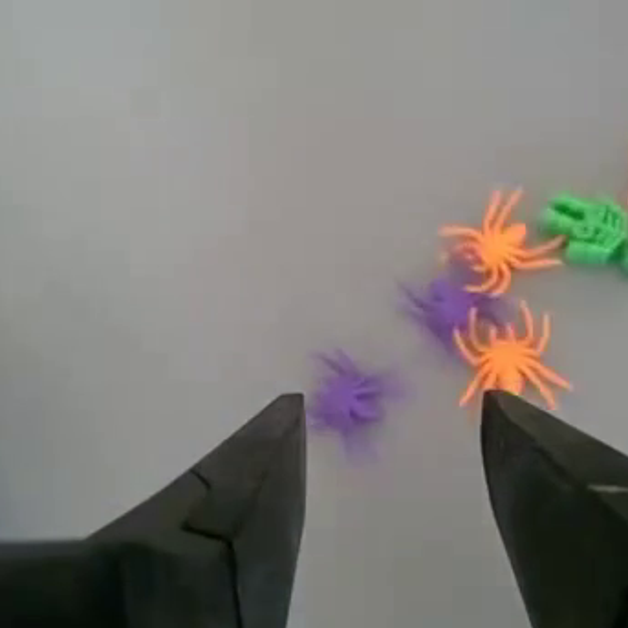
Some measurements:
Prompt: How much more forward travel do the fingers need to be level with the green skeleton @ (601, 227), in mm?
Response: 66

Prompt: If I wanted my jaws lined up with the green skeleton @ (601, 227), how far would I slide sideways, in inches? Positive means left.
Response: -2.5

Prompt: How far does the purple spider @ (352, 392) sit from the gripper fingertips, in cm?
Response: 6.2

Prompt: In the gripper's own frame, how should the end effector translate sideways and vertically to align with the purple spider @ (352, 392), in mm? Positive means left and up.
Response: (6, -23)

